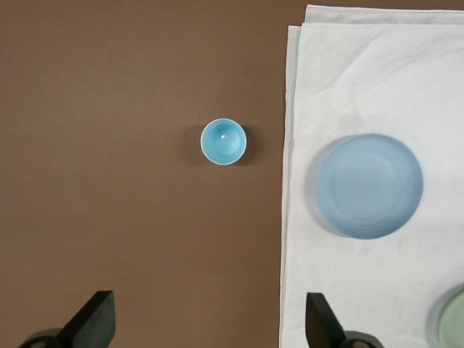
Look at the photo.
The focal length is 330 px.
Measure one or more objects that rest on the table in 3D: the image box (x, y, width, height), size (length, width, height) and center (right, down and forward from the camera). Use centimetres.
- light blue cup: [201, 119, 46, 46], [8.2, 8.1, 2.8], [-1.5, -6.1, 61.4] cm

